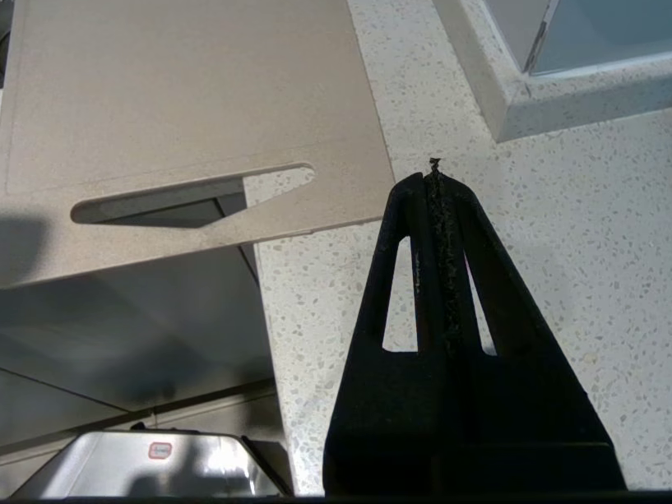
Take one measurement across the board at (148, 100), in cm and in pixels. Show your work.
True size ≈ 26.6 cm
Edges: (2, 100), (373, 100)
Size in pixels = 373 − 2 = 371 px
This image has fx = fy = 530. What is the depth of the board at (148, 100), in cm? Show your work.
Distance from the camera = focal length × true size ÷ size in pixels = 530 × 26.6 ÷ 371 = 38.0 cm
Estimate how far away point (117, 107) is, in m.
0.377
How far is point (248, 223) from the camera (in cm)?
33.7
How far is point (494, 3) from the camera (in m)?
0.350
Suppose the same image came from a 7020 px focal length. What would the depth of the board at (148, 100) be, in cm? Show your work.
Distance from the camera = focal length × true size ÷ size in pixels = 7020 × 26.6 ÷ 371 = 503.3 cm
